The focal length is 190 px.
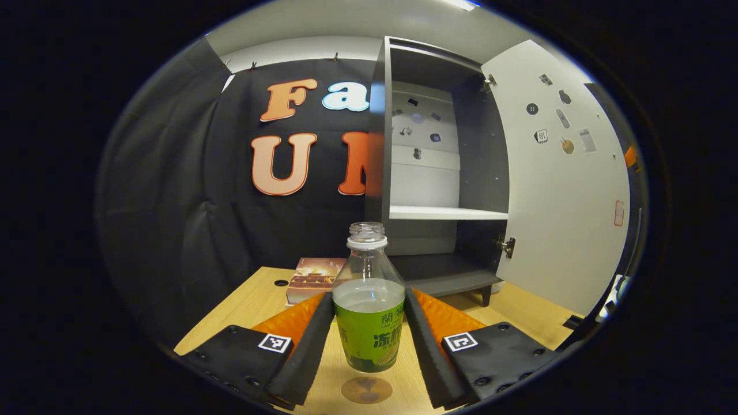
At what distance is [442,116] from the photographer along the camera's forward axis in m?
0.651

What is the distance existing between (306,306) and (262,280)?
66.7cm

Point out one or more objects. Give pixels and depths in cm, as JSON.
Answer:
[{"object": "wooden table", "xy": [253, 300], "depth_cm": 45.6}]

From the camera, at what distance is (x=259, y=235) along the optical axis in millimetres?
765

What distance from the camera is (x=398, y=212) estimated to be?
0.355 metres

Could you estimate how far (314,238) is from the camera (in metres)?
0.785

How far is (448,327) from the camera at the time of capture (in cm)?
7.7

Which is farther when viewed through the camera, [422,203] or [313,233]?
[313,233]

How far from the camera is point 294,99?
74.3cm

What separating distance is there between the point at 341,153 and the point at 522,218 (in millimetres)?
721

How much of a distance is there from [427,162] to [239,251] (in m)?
1.022

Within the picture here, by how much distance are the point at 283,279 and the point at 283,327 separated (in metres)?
0.679

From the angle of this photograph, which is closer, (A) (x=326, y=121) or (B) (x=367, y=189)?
(B) (x=367, y=189)

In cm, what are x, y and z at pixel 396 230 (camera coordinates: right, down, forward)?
(10.1, 7.8, 62.5)

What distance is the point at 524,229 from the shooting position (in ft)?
1.093

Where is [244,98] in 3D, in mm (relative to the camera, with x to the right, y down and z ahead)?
(-715, -733, 693)

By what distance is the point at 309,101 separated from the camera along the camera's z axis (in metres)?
0.753

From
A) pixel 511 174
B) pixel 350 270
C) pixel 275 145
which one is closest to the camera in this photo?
pixel 350 270
